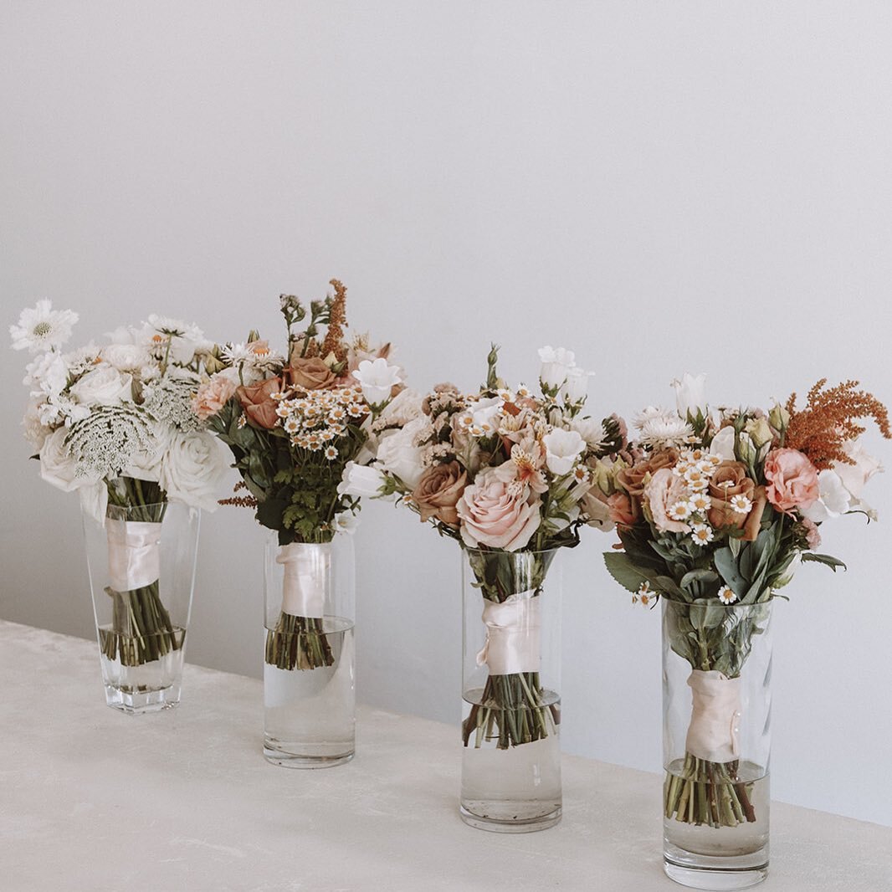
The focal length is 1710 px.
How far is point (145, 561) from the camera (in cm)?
171.6
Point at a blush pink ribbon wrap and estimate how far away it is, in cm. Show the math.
Position in the image: (714, 716)
Edges: (713, 671), (715, 761)
Apparent size = √((715 - 713)² + (761 - 671)²) = 90 px
True size ≈ 7.0 cm
Depth = focal length · true size / apparent size = 1710 · 7.0 / 90 = 133.0 cm
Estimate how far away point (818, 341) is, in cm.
180.7
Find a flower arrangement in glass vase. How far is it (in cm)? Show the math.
Position in the image: (505, 542)
Edges: (491, 350), (524, 827)
Apparent size = √((524 - 491)² + (827 - 350)²) = 478 px
True size ≈ 39.9 cm
Depth = focal length · true size / apparent size = 1710 · 39.9 / 478 = 142.7 cm
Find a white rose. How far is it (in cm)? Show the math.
Position in the image: (194, 469)
Edges: (190, 507), (198, 431)
Apparent size = √((198 - 190)² + (507 - 431)²) = 76 px
True size ≈ 7.5 cm
Depth = focal length · true size / apparent size = 1710 · 7.5 / 76 = 168.8 cm
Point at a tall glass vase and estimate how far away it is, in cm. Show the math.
Position in the image: (511, 691)
Edges: (511, 830), (514, 552)
Apparent size = √((514 - 511)² + (830 - 552)²) = 278 px
True size ≈ 23.5 cm
Depth = focal length · true size / apparent size = 1710 · 23.5 / 278 = 144.6 cm
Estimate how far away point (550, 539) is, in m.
1.428
